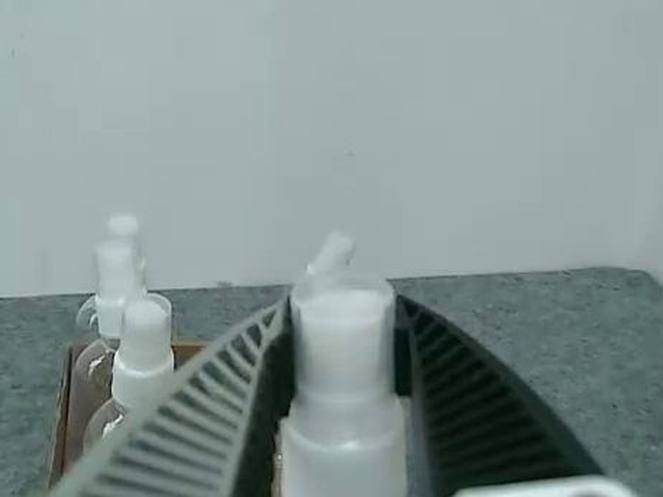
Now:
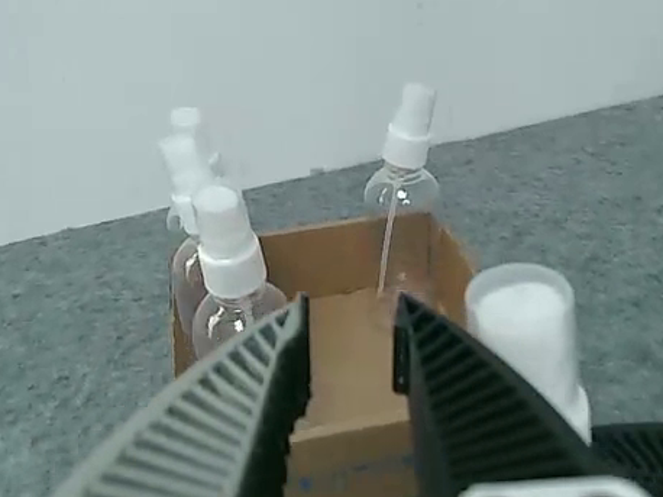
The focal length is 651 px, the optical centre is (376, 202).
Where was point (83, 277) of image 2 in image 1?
out of view
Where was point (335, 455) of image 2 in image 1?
out of view
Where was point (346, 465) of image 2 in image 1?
out of view
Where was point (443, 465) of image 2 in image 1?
on the gripper
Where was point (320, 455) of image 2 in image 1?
out of view
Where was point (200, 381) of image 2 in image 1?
on the gripper
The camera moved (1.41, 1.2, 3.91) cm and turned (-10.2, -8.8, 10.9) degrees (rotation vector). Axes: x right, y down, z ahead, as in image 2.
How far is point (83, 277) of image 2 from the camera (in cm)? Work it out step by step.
In image 1: out of view, so can't triangulate
Depth by eye ≈ 48.4 cm
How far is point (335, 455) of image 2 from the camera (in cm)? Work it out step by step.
In image 1: out of view, so can't triangulate
Depth by eye ≈ 30.8 cm
